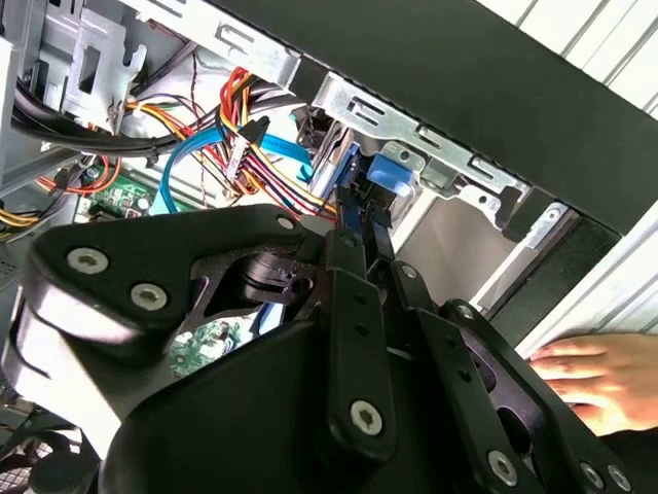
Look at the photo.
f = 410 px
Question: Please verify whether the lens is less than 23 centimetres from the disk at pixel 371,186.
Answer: yes

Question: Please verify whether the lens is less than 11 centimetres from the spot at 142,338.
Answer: yes

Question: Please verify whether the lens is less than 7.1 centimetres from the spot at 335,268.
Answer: no

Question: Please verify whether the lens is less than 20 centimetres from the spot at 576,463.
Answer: yes

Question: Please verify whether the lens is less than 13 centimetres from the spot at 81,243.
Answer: yes

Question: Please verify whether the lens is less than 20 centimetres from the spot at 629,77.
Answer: no

